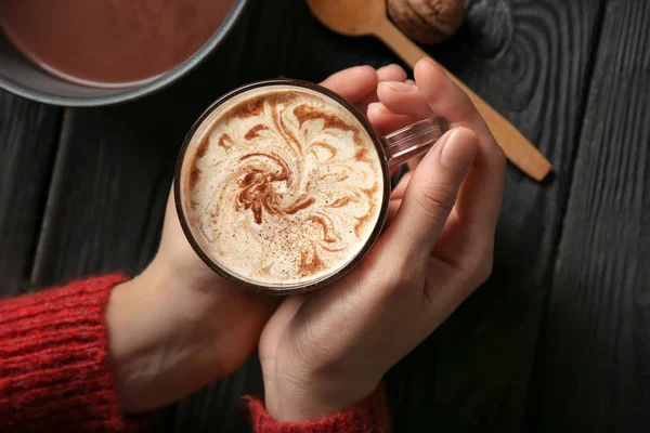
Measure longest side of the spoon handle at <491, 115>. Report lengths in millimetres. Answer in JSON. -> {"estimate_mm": 110}
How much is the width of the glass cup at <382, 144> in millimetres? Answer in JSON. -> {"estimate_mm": 88}
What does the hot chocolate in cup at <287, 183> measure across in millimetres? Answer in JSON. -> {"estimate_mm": 91}
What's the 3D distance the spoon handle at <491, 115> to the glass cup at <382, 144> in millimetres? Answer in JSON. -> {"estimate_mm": 83}
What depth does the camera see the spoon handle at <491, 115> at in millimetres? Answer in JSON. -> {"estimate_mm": 432}
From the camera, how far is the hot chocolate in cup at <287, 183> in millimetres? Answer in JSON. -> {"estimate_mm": 378}
